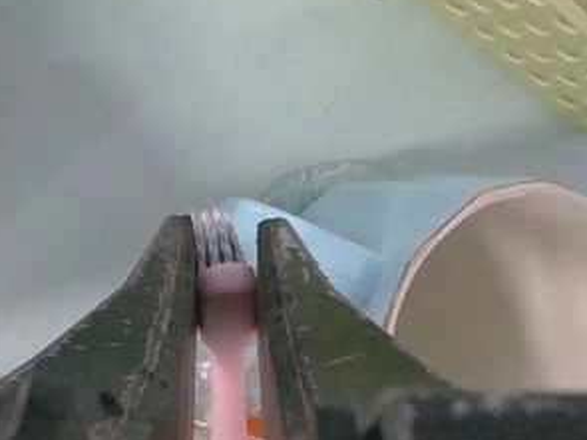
Question: Find out if the spot at (426, 122) is farther than 70cm from the camera
(yes/no)
Answer: No

Question: which of the spot at (172, 281) and the spot at (94, 48) does the camera see from farther away
Answer: spot at (94, 48)

Question: I'd like the distance from the camera to the spot at (58, 367). In cm, please. Digits only.
Answer: 8.3

Question: Tell me how far it is between the spot at (564, 231) and the spot at (94, 48). In cm, please. Digits only.
Answer: 15.9

Question: Which one's nearer, the spot at (168, 84) or the spot at (309, 237)?
Answer: spot at (309, 237)

